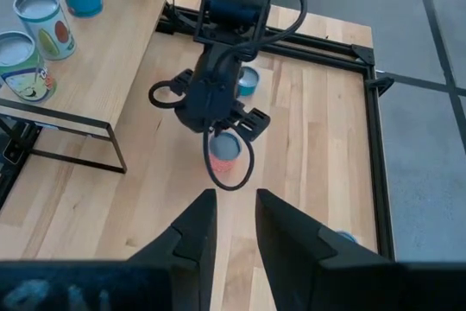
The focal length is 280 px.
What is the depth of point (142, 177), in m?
0.559
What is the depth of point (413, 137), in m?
1.752
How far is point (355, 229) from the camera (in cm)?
56.0
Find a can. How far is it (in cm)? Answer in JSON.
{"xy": [10, 53], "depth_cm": 37.7}
